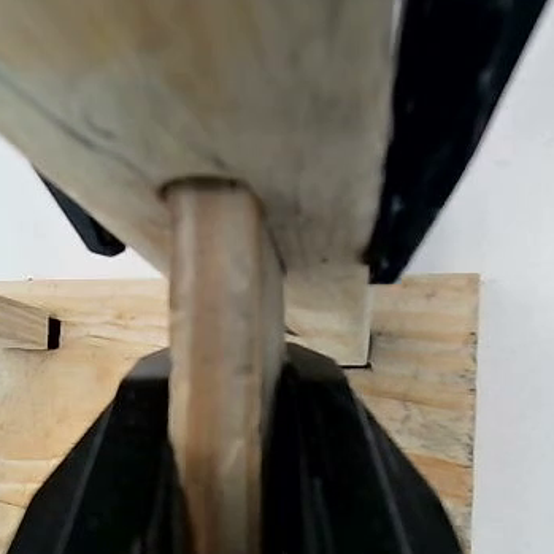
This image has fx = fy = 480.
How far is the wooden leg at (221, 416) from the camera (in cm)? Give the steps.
True span ≈ 1.2 cm
Edge pixels: (170, 417), (260, 416)
Span in pixels = √((260 - 170)² + (417 - 416)²) = 90 px
Distance from the camera = focal length × true span / span in pixels = 480 × 1.2 / 90 = 6.4 cm
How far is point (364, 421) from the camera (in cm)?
6.8
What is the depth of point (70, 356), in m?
0.209
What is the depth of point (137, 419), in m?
0.070
